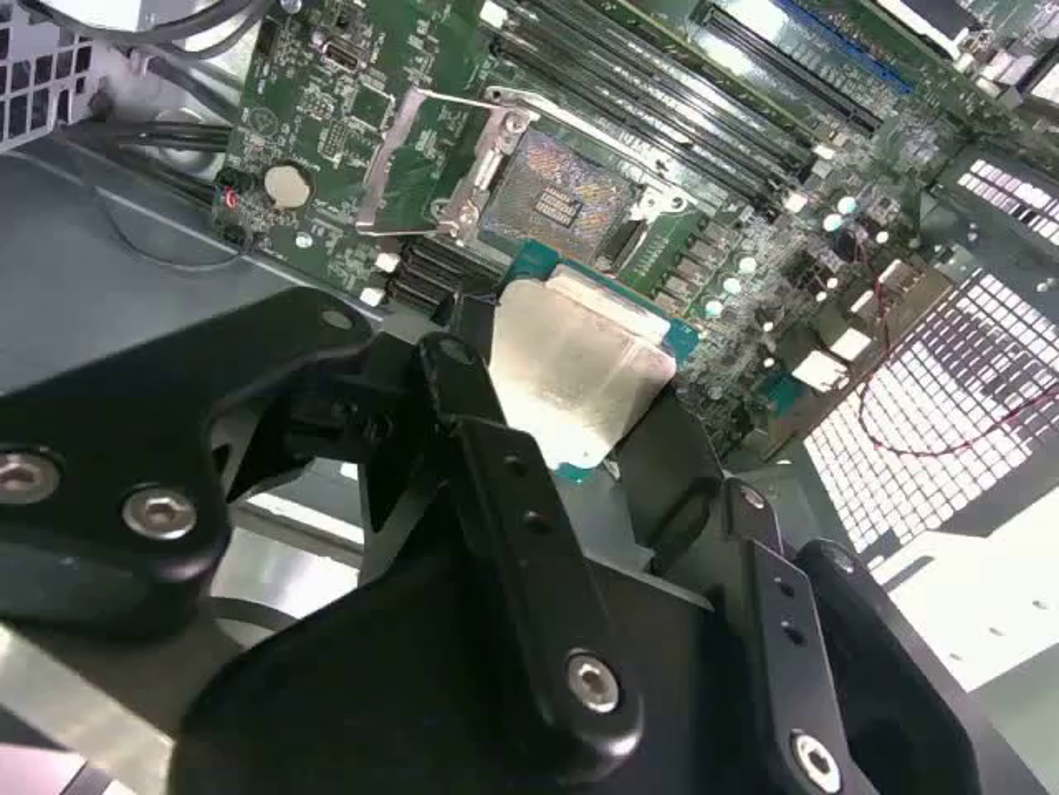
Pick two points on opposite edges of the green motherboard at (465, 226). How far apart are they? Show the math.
Actual size ≈ 33.0 cm
Endpoints: (217, 226), (917, 226)
Size in the image = 917 - 217 = 700 px
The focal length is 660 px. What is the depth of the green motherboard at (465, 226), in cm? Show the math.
Depth = focal length × actual size / size in the image = 660 × 33.0 / 700 = 31.1 cm
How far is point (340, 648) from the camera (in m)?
0.061
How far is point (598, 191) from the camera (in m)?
0.295
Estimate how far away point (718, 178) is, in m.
0.293
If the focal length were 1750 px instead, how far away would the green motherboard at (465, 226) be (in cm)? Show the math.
Depth = focal length × actual size / size in the image = 1750 × 33.0 / 700 = 82.5 cm
